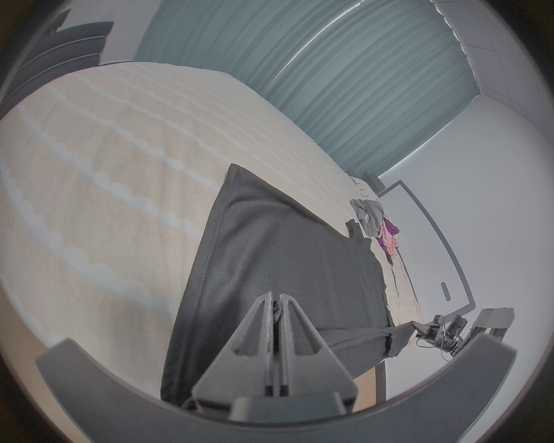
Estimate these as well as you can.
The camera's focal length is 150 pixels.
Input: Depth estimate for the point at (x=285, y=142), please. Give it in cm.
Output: About 54.2 cm.
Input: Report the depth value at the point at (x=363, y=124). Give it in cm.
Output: The depth is 133.2 cm.
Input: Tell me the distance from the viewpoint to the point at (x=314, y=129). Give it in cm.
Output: 141.3 cm, roughly.
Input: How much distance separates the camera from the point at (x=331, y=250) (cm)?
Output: Around 31.5 cm.
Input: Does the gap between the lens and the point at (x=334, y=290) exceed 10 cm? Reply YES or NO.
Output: YES
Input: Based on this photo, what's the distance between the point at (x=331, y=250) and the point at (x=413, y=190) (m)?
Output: About 1.845 m apart.
